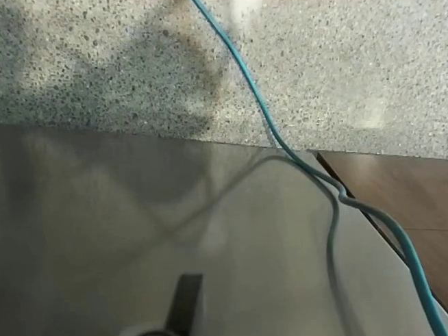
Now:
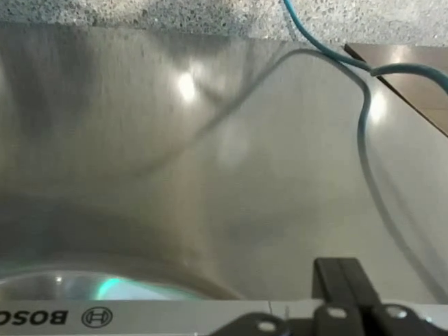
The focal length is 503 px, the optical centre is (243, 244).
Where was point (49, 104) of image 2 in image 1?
[47, 222]
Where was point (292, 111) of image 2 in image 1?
[268, 231]
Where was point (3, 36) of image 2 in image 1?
[3, 140]
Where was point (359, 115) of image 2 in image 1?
[328, 236]
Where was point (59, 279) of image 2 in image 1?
out of view
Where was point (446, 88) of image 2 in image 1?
[400, 241]
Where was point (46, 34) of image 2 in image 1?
[43, 138]
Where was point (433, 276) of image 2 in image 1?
out of view
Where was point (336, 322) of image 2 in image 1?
on the gripper
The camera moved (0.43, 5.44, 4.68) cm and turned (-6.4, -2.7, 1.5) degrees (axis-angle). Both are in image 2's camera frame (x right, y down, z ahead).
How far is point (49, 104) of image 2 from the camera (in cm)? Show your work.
In image 1: (47, 222)
Lens distortion: small
With the camera's turn undone = (47, 222) rotated by (6.4, 2.7, -1.5) degrees = (71, 171)
Shift in y = 171 - 104 = 67 px
Pixels from centre = 171 - 244 = -73 px
Depth = (focal length * move down - pixels from centre * move ahead) / shift = (503 * 5.44 - (-73) * 4.68) / 67 = (2736.32 - (-341.64)) / 67 = 3077.96 / 67 = 45.9 cm
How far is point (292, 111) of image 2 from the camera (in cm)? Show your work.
In image 1: (268, 231)
Lens distortion: small
With the camera's turn undone = (268, 231) rotated by (6.4, 2.7, -1.5) degrees = (291, 173)
Shift in y = 173 - 111 = 62 px
Pixels from centre = 173 - 244 = -71 px
Depth = (focal length * move down - pixels from centre * move ahead) / shift = (503 * 5.44 - (-71) * 4.68) / 62 = (2736.32 - (-332.28)) / 62 = 3068.6 / 62 = 49.5 cm
